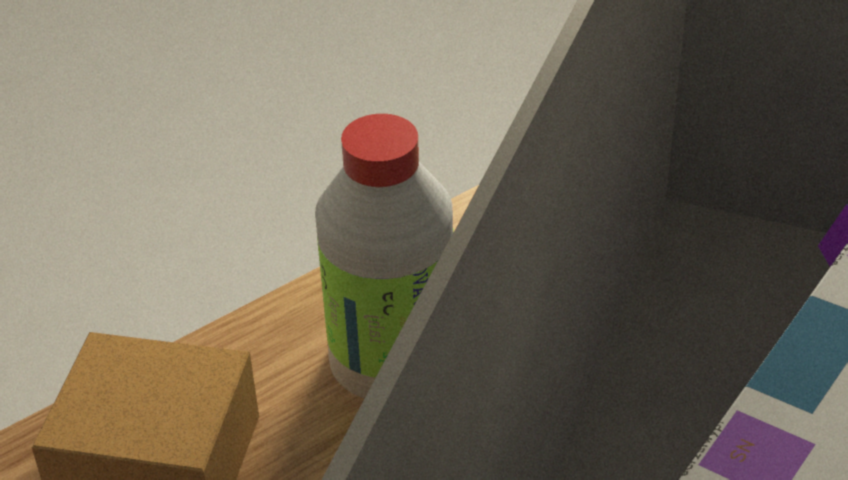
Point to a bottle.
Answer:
(376, 243)

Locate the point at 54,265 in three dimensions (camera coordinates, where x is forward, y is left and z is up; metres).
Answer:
(1.634, 0.395, -0.027)

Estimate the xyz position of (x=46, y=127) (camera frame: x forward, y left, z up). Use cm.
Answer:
(181.5, 44.8, 13.3)

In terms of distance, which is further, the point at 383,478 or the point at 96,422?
the point at 96,422

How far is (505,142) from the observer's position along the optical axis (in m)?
0.431

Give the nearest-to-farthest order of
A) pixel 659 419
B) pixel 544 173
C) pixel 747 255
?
pixel 544 173 < pixel 659 419 < pixel 747 255

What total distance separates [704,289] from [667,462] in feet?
0.344

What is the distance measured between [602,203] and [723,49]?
138 mm

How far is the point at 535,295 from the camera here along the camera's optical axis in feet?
1.630

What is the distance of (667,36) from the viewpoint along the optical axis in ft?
2.098

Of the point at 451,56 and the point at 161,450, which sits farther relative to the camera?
the point at 451,56

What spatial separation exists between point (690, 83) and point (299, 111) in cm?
116.5

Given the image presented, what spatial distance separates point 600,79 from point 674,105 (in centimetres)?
18.9

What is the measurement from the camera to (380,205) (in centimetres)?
59.4

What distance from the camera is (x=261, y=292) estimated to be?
5.232ft

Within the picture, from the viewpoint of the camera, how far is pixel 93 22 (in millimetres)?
1980

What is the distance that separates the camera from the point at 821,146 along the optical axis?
69.2 centimetres

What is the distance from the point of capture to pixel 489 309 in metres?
0.439
